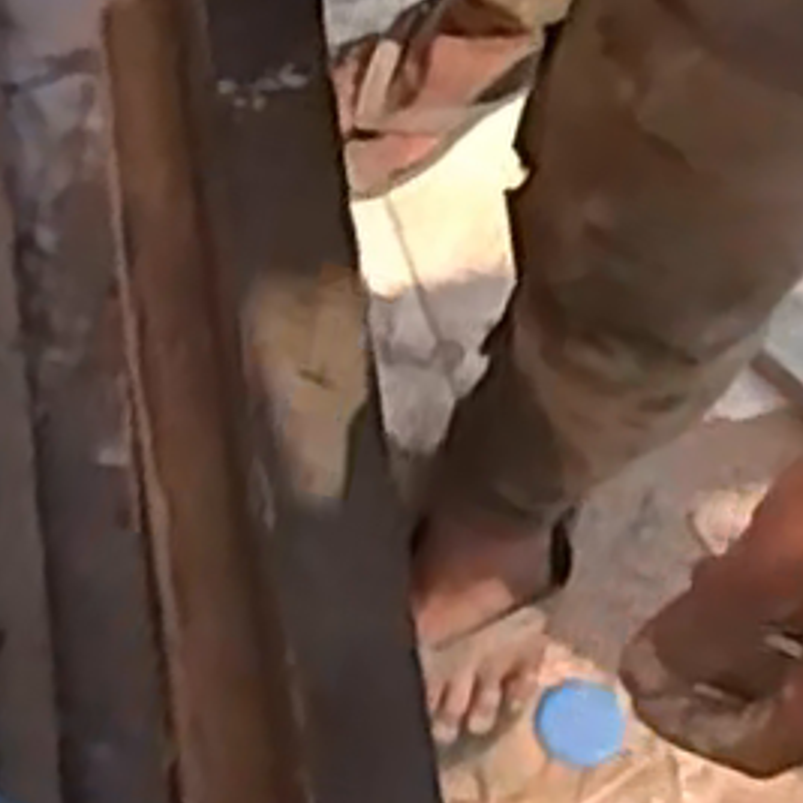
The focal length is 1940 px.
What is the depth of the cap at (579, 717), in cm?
124.3
